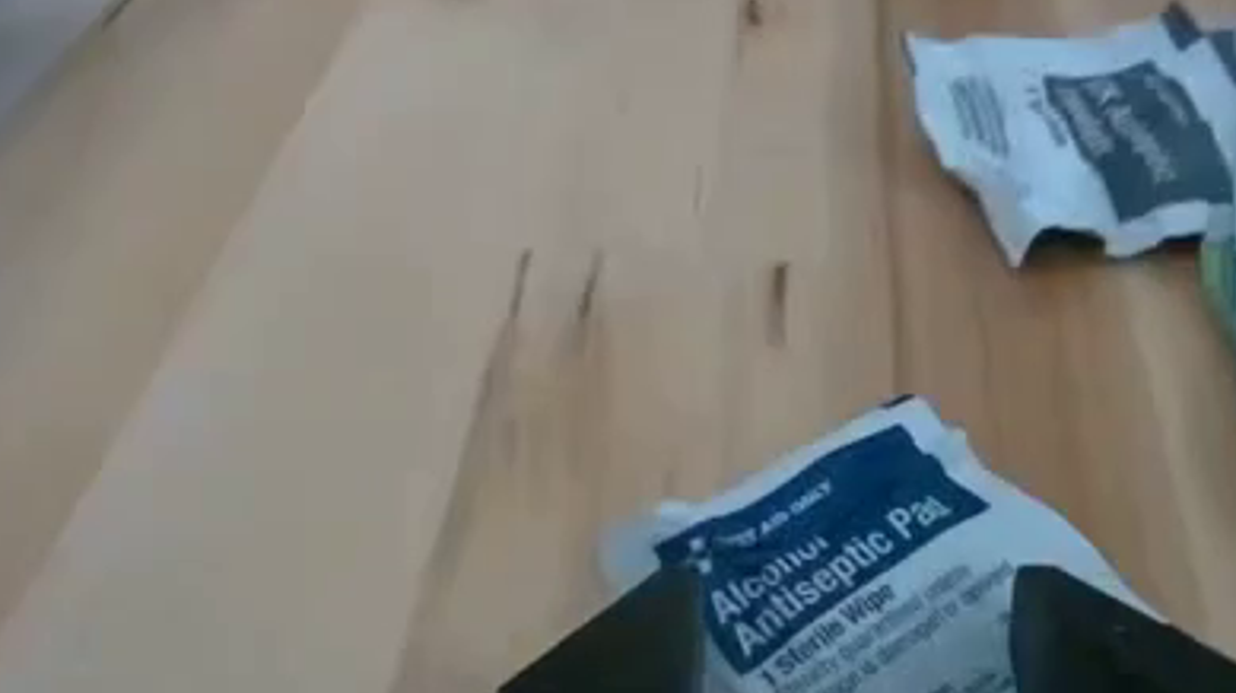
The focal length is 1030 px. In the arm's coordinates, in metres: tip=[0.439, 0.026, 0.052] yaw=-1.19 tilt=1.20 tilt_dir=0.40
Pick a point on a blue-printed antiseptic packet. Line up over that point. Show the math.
Blue-printed antiseptic packet: at (840, 640)
Where the gripper would land: (863, 642)
Offset right in the picture ≈ -0.003 m
Offset up in the picture ≈ 0.000 m
Picture right, in the arm's axes = (cos(yaw), sin(yaw)) = (cos(-1.19), sin(-1.19)) = (0.372, -0.928)
Picture up, in the arm's axes = (-sin(yaw), cos(yaw)) = (0.928, 0.372)
Move = offset right · picture right + offset up · picture up = -0.003 · (0.372, -0.928) + 0.000 · (0.928, 0.372) = (-0.001, 0.003) m
Goal = tip + move = (0.439, 0.026) + (-0.001, 0.003) = (0.438, 0.029) m
Length of the move = √((-0.001)² + 0.003²) = 0.003 m
Lined up before the move (within 0.02 m)? 0.003 < 0.02, so yes
